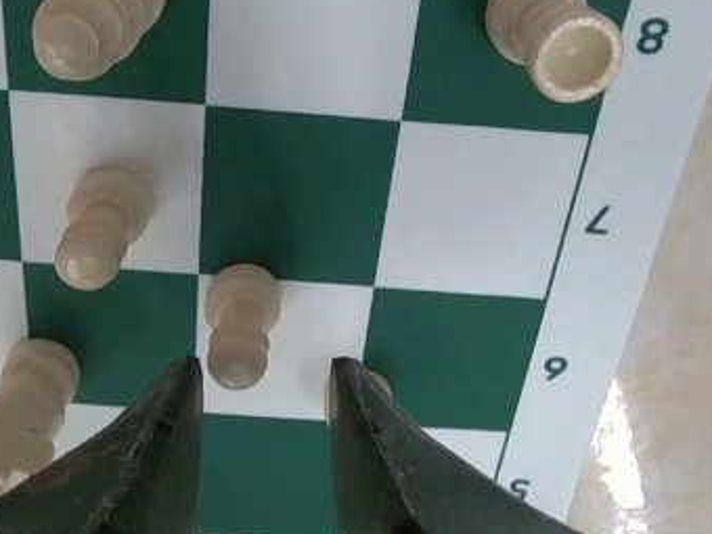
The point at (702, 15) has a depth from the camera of 15.2 cm.
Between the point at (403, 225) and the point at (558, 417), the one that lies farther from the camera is the point at (558, 417).
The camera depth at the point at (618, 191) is 16.8 cm.
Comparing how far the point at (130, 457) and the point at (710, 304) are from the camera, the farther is the point at (710, 304).
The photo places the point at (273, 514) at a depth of 20.5 cm.
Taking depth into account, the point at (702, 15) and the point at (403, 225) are 6.6 cm apart.
